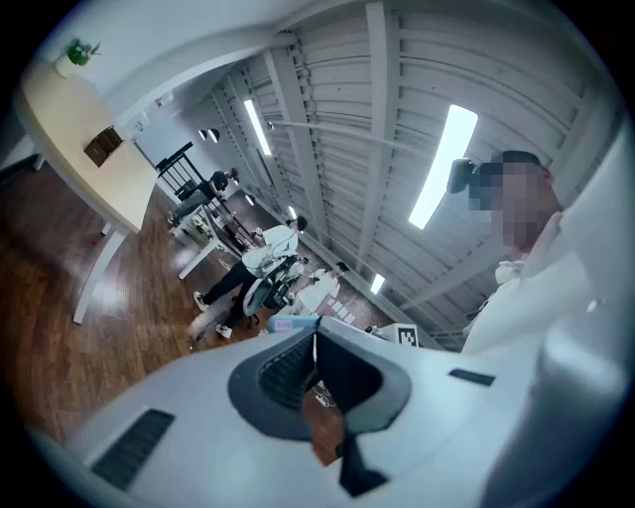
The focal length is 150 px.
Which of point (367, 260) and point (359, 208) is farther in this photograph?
point (367, 260)

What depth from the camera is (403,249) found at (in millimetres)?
2651

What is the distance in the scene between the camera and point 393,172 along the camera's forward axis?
1.730 metres

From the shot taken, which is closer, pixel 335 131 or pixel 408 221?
pixel 335 131

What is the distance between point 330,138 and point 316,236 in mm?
3129

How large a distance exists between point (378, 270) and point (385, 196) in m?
2.301

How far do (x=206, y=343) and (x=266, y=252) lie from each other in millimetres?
1063

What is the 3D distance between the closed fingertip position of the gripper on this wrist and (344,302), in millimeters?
4365

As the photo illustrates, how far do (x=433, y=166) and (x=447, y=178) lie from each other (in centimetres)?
14.2

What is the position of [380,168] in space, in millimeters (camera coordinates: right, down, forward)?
(753, -1009, 1556)

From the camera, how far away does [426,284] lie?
270.4cm

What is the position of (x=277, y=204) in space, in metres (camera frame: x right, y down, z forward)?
(-1.325, -1.620, 4.791)

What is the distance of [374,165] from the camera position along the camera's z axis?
5.109 ft

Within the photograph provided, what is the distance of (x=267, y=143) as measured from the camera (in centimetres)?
245.0

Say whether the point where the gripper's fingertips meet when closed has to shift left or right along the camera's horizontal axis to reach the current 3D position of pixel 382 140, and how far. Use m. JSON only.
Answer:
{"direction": "right", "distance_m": 0.629}

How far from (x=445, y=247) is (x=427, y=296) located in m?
1.117

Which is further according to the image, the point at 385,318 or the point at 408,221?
the point at 385,318

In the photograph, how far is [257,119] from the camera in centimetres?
202.1

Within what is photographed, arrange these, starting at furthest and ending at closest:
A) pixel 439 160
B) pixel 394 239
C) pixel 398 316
pixel 398 316 → pixel 394 239 → pixel 439 160

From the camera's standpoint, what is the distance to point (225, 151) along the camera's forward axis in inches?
180.08

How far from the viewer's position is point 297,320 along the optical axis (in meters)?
0.211

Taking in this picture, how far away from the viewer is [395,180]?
179.8 centimetres

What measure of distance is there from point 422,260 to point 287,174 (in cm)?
409.2

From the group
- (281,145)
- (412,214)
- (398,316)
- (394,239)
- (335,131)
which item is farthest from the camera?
(398,316)

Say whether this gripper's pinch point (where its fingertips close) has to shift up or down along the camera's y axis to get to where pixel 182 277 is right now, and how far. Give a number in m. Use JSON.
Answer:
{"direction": "down", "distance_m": 0.231}

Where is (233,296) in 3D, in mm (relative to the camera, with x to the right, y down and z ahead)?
(-1438, 746, 2340)

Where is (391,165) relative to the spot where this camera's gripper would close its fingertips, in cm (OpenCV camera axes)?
(96.8, -120.8, 156.7)
